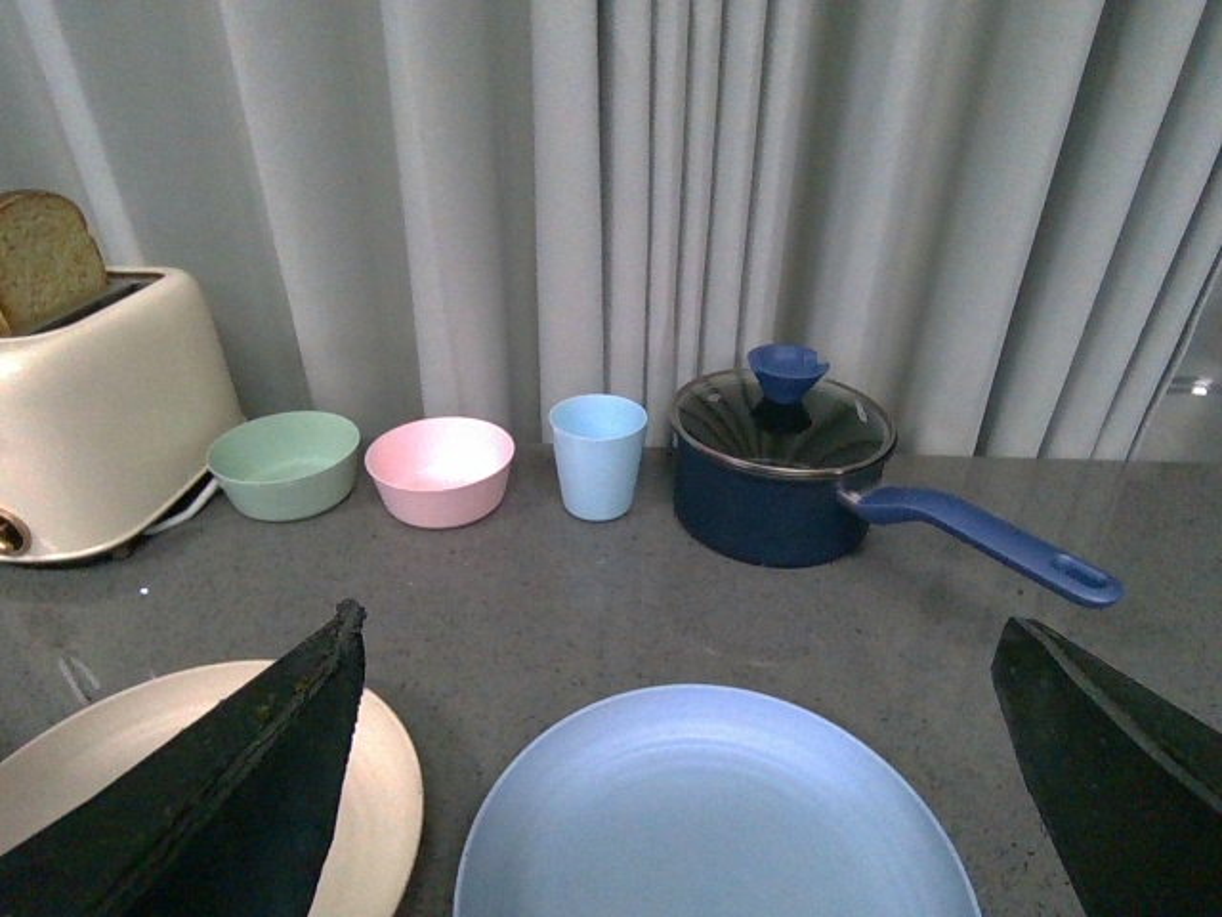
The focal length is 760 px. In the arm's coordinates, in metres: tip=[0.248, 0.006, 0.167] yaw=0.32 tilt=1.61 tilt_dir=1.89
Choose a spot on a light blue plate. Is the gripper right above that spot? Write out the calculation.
Light blue plate: pixel (676, 801)
Spot straight below the gripper: below the image
Offset right in the image ≈ 0.021 m
Offset up in the image ≈ 0.184 m
Image right, in the arm's axes = (cos(yaw), sin(yaw)) = (cos(0.32), sin(0.32)) = (0.949, 0.315)
Image up, in the arm's axes = (-sin(yaw), cos(yaw)) = (-0.315, 0.949)
Move = offset right * image right + offset up * image up = 0.021 * (0.949, 0.315) + 0.184 * (-0.315, 0.949) = (-0.038, 0.181) m
Goal = tip + move = (0.248, 0.006) + (-0.038, 0.181) = (0.210, 0.187) m
Length of the move = sqrt((-0.038)^2 + 0.181^2) = 0.185 m
Lined up (within 0.02 m)? 0.185 >= 0.02, so no
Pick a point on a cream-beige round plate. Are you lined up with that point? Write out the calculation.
Cream-beige round plate: pixel (83, 753)
Spot straight below the gripper: below the image
Offset right in the image ≈ -0.281 m
Offset up in the image ≈ 0.193 m
Image right, in the arm's axes = (cos(yaw), sin(yaw)) = (cos(0.32), sin(0.32)) = (0.949, 0.315)
Image up, in the arm's axes = (-sin(yaw), cos(yaw)) = (-0.315, 0.949)
Move = offset right * image right + offset up * image up = -0.281 * (0.949, 0.315) + 0.193 * (-0.315, 0.949) = (-0.327, 0.095) m
Goal = tip + move = (0.248, 0.006) + (-0.327, 0.095) = (-0.079, 0.101) m
Length of the move = sqrt((-0.327)^2 + 0.095^2) = 0.341 m
Lined up (within 0.02 m)? 0.341 >= 0.02, so no
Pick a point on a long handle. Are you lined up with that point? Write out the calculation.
Long handle: pixel (1066, 574)
Spot straight below the gripper: below the image
Offset right in the image ≈ 0.237 m
Offset up in the image ≈ 0.258 m
Image right, in the arm's axes = (cos(yaw), sin(yaw)) = (cos(0.32), sin(0.32)) = (0.949, 0.315)
Image up, in the arm's axes = (-sin(yaw), cos(yaw)) = (-0.315, 0.949)
Move = offset right * image right + offset up * image up = 0.237 * (0.949, 0.315) + 0.258 * (-0.315, 0.949) = (0.144, 0.319) m
Goal = tip + move = (0.248, 0.006) + (0.144, 0.319) = (0.392, 0.325) m
Length of the move = sqrt(0.144^2 + 0.319^2) = 0.350 m
Lined up (within 0.02 m)? 0.350 >= 0.02, so no
